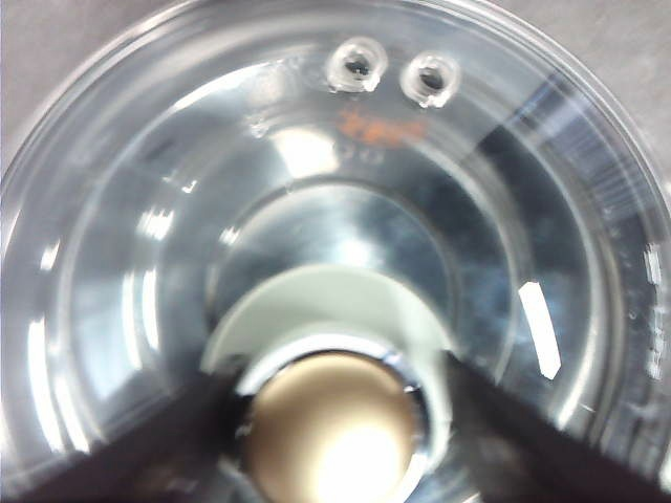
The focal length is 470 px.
Prompt: Looking at this photo, what's the depth of the lid knob at pixel (330, 420)?
A) 3.9 centimeters
B) 6.3 centimeters
C) 16.7 centimeters
D) 10.3 centimeters
Response: D

Prompt: How far away does the surface at (423, 69) sit from the point where this was shot?
A) 16.0 centimeters
B) 23.2 centimeters
C) 33.6 centimeters
Response: A

Prompt: Could you check if the surface at (290, 124) is closer to the camera than 11 centimeters?
A) No
B) Yes
Response: A

Prompt: How much depth separates the surface at (477, 135) from the surface at (249, 213)?
A) 2.7 centimeters
B) 1.8 centimeters
C) 4.0 centimeters
D) 6.1 centimeters
Response: D

Prompt: Work out how far the surface at (649, 325) is from the camera's viewpoint.
A) 17.0 centimeters
B) 27.7 centimeters
Response: A

Prompt: How long would a straight line from the lid knob at pixel (330, 420) to the surface at (249, 213) be?
A) 16.2 centimeters
B) 35.4 centimeters
Response: A

Prompt: camera to the surface at (135, 186) distance pls
A) 10.7 centimeters
B) 18.5 centimeters
Response: B

